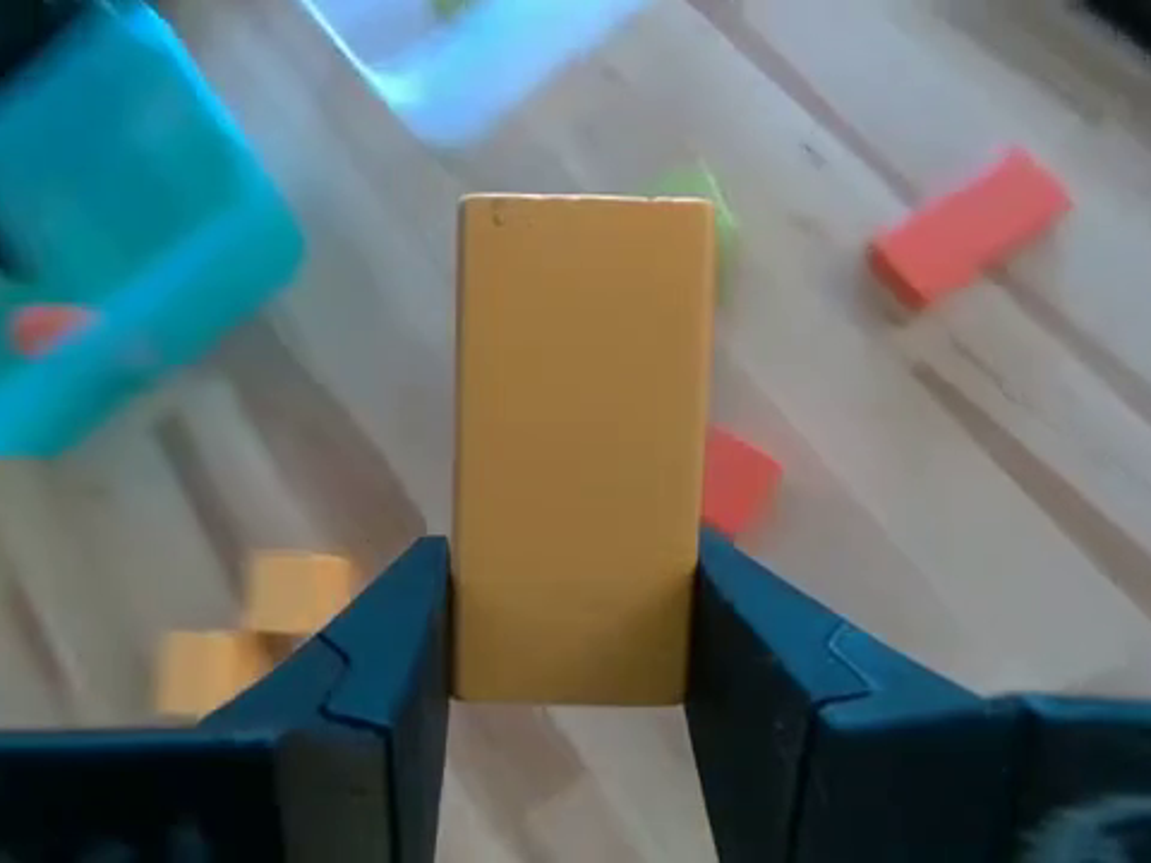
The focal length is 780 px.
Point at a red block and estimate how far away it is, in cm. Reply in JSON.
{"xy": [969, 228], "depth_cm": 27.4}
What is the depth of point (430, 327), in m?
0.34
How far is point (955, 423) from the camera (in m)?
0.28
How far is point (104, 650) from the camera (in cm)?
34.4
